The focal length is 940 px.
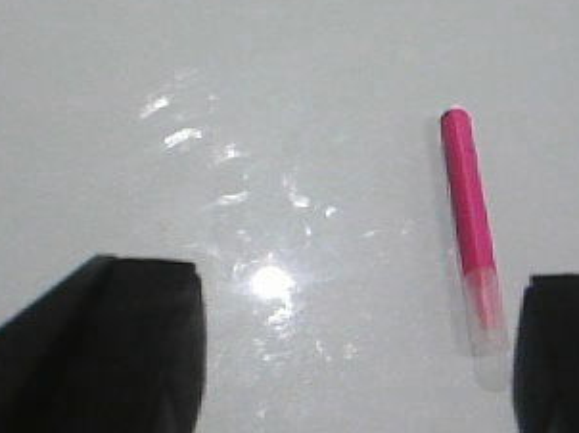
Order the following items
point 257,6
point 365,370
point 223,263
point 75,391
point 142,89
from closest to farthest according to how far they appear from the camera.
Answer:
point 75,391
point 365,370
point 223,263
point 142,89
point 257,6

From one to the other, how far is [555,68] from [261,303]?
0.210 meters

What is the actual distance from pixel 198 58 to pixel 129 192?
92mm

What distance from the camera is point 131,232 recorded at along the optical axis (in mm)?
445

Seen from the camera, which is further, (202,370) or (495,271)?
(495,271)

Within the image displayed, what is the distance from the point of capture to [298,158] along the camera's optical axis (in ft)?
1.533

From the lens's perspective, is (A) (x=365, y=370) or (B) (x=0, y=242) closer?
(A) (x=365, y=370)

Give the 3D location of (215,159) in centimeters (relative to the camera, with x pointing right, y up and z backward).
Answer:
(-3.6, 2.8, -46.9)

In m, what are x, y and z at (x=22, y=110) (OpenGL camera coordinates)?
(-0.134, 0.054, -0.488)

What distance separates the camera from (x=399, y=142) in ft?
1.546

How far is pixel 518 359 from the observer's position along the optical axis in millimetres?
112

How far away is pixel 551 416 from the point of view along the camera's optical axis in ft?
0.310

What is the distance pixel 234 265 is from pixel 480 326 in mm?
113

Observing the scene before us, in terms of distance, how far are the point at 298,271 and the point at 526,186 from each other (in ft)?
0.395

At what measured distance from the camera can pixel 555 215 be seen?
44.4 cm

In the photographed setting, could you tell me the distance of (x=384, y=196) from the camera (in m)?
0.454

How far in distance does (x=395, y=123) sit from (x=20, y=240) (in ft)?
0.616

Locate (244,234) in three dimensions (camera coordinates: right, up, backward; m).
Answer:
(-0.021, -0.008, -0.443)

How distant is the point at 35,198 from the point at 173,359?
0.373 meters

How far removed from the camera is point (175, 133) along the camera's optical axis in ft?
1.569

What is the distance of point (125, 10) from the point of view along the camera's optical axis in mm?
528

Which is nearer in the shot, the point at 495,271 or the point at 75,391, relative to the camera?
the point at 75,391

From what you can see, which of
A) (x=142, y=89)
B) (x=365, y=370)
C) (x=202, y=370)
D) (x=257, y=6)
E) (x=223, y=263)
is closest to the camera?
(x=202, y=370)
